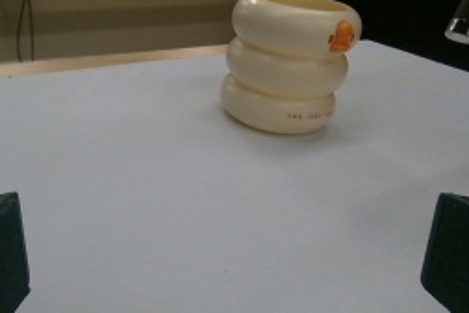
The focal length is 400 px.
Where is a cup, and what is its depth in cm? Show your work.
Position in the image: (290, 62)
Edges: (226, 54), (345, 72)
Apparent span = sqrt((345 - 226)**2 + (72 - 54)**2) = 120 px
Actual span ~ 9.6 cm
Depth = focal length * actual span / apparent span = 400 * 9.6 / 120 = 32.0 cm
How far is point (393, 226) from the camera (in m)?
0.25
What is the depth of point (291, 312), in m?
0.19
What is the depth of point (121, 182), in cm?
25.8
